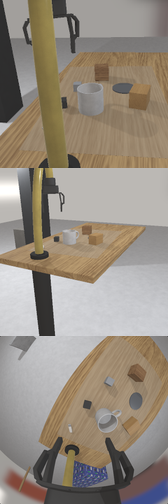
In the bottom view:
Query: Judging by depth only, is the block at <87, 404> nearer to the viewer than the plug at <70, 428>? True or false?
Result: True.
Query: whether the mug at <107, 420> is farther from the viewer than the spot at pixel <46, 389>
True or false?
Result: False.
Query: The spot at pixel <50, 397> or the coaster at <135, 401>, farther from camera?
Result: The spot at pixel <50, 397>.
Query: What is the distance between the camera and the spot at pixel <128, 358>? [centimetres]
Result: 21.4 cm.
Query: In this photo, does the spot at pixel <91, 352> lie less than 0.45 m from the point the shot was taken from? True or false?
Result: True.
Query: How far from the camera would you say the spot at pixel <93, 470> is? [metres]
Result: 0.997 m.
